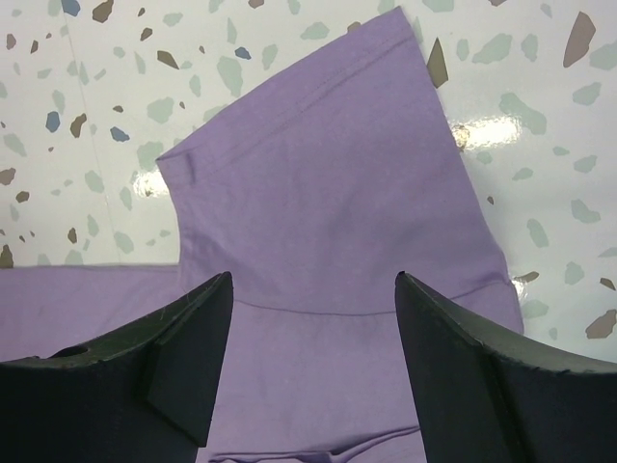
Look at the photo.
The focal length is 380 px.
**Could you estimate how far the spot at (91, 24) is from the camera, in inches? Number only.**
10.2

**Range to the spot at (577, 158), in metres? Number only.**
0.216

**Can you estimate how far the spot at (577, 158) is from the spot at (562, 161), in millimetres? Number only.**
8

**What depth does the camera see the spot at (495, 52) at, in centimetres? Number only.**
21.3

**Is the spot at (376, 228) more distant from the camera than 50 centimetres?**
no

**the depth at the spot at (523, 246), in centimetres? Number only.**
23.1

